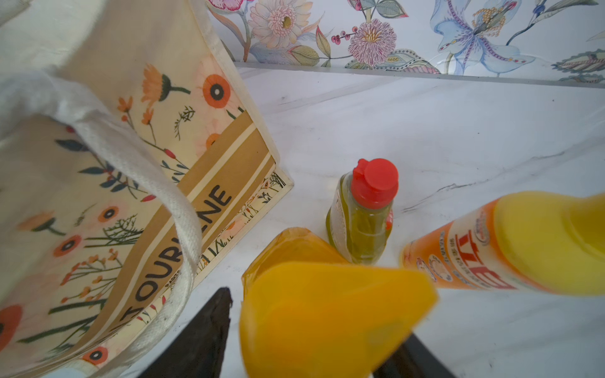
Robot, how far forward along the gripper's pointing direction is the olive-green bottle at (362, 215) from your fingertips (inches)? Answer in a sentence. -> The olive-green bottle at (362, 215) lies ahead of the gripper tips, along the gripper axis, by 2.7 inches.
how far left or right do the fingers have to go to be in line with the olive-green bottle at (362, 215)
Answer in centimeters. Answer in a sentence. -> The lateral shift required before the jaws line up with the olive-green bottle at (362, 215) is 4.9 centimeters to the right.
